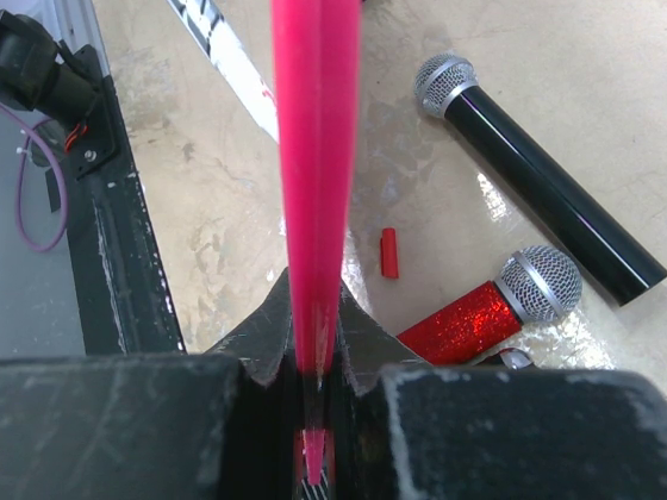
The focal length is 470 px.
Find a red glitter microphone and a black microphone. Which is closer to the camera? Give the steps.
Red glitter microphone: at (538, 285), depth ~ 29.1 cm
Black microphone: at (448, 92), depth ~ 36.1 cm
Comparison: 29.1 < 36.1
Answer: red glitter microphone
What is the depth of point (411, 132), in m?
0.411
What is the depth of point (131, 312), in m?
0.476
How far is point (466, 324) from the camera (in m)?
0.314
